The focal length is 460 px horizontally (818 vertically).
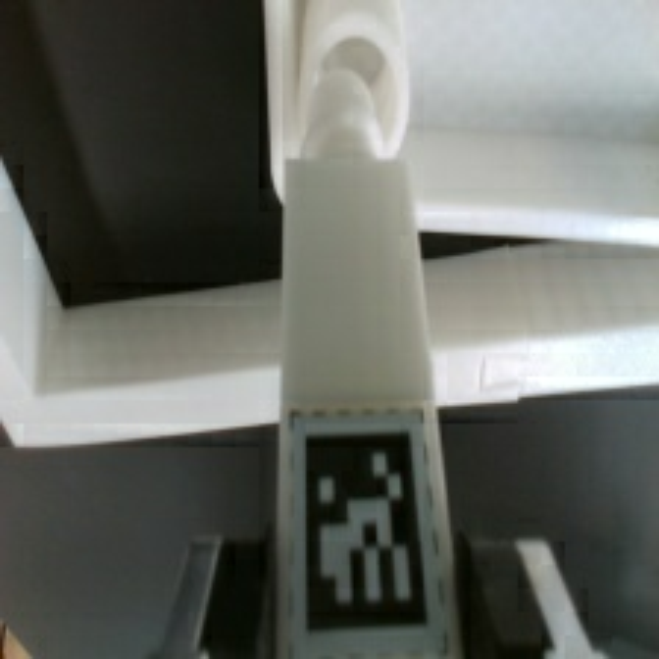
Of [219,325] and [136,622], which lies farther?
[136,622]

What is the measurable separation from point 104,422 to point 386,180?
157 millimetres

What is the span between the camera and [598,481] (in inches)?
10.50

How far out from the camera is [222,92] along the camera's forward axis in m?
0.171

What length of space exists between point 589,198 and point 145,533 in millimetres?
267

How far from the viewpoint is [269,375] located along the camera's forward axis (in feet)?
0.623

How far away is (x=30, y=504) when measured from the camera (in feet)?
0.929

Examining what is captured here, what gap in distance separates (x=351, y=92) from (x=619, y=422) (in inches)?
8.12

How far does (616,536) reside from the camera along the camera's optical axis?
11.43 inches

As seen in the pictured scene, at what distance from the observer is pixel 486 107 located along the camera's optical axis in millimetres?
169

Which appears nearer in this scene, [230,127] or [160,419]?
[230,127]

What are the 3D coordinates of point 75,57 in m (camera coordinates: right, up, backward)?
(-0.092, 0.053, -0.165)

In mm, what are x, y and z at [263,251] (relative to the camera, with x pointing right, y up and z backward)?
(-31, 18, -202)

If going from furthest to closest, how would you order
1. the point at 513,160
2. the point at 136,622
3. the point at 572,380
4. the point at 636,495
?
the point at 136,622
the point at 636,495
the point at 572,380
the point at 513,160

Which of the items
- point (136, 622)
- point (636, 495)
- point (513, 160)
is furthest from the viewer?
point (136, 622)

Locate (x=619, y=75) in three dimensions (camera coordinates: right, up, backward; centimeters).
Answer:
(10.0, 4.9, -16.4)

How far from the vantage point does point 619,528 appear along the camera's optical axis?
0.940 ft

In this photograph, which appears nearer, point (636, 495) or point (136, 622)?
point (636, 495)

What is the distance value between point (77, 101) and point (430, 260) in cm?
14.3

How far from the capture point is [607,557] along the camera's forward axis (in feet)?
0.987

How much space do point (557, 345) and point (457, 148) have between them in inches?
2.36

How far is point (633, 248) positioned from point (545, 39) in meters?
0.071

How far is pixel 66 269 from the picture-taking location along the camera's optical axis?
0.206 meters
